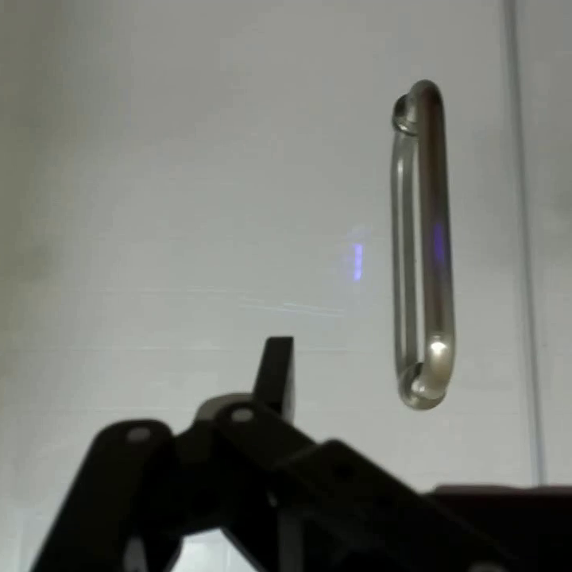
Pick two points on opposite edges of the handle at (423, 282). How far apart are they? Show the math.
Actual size: about 22.3 cm
Edge pixels: (417, 83), (427, 408)
Apparent size = sqrt((427 - 417)^2 + (408 - 83)^2) = 325 px
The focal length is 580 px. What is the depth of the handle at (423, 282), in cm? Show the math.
Depth = focal length * actual size / apparent size = 580 * 22.3 / 325 = 39.8 cm
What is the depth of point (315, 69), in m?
1.079
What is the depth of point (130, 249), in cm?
105.9
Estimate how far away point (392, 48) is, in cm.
107.0
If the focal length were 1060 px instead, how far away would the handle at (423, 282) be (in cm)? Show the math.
Depth = focal length * actual size / apparent size = 1060 * 22.3 / 325 = 72.7 cm
